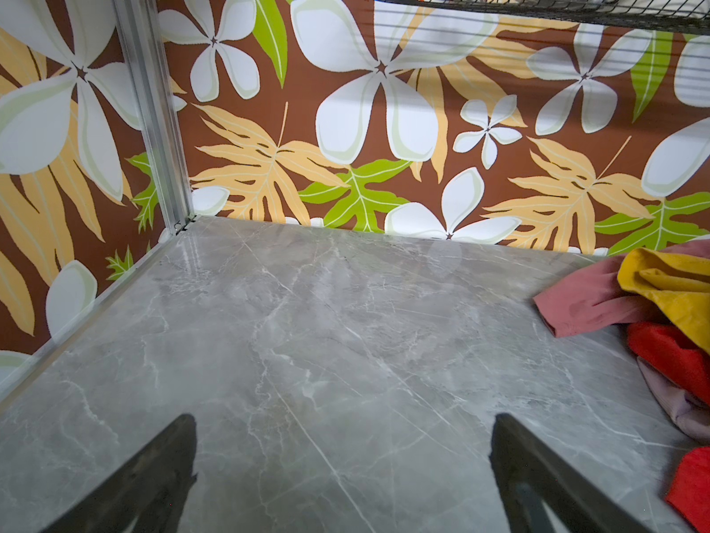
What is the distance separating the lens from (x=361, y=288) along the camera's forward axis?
37.4 centimetres

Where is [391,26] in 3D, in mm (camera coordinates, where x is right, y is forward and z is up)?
(46, 388, 292)

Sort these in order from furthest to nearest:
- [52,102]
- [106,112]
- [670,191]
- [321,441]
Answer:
[670,191], [106,112], [52,102], [321,441]

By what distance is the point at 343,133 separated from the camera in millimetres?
458

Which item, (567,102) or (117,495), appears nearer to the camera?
(117,495)

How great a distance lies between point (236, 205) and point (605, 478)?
1.805ft

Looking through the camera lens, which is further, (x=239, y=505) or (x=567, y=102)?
(x=567, y=102)

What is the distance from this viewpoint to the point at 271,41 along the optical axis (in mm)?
399

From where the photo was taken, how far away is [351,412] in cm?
24.4

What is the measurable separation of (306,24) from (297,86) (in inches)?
2.77

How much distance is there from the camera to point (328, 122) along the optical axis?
45.1 cm

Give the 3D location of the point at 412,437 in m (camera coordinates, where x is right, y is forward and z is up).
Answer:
(0.044, 0.233, -0.123)

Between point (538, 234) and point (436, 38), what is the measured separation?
0.343 m

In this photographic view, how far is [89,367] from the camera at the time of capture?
248 millimetres

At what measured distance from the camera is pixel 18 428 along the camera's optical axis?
0.673 feet

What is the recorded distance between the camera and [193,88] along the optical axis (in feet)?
1.405

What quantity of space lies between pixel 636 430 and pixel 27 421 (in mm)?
478

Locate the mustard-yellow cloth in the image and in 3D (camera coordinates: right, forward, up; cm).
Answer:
(674,285), at (34.8, 33.9, -2.0)
